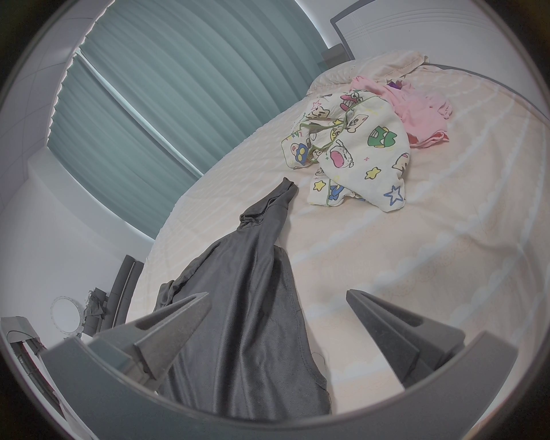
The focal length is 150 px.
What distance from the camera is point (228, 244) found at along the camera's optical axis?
0.326 metres

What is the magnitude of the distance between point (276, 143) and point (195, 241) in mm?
470

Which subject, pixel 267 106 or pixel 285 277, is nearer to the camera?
pixel 285 277

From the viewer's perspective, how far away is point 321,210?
0.765ft

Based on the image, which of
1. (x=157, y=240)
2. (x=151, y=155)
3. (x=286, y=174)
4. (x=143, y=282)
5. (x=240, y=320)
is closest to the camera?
(x=240, y=320)

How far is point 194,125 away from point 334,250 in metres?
1.607

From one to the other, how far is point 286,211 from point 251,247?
8.8cm

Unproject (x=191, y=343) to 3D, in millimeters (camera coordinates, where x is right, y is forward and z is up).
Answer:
(-165, 218, -246)

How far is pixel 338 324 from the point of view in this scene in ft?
0.433

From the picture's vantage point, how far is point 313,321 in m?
0.149

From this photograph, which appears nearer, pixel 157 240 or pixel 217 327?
pixel 217 327

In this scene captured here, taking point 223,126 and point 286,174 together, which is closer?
point 286,174

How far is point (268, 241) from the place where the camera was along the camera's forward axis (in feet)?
0.740

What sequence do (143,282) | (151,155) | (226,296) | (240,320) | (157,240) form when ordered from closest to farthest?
(240,320), (226,296), (143,282), (157,240), (151,155)

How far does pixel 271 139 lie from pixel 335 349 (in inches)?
28.26

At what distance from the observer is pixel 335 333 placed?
0.420 ft

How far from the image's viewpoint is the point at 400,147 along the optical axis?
160 mm

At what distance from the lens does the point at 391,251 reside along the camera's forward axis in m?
0.139

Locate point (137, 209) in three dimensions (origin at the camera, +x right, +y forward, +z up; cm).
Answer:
(-197.9, 166.1, 15.0)

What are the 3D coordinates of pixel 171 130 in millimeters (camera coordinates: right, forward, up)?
(-1019, 1142, 882)

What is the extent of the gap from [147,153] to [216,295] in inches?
71.74

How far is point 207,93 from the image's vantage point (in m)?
0.996

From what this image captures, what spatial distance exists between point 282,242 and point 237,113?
4.692 feet
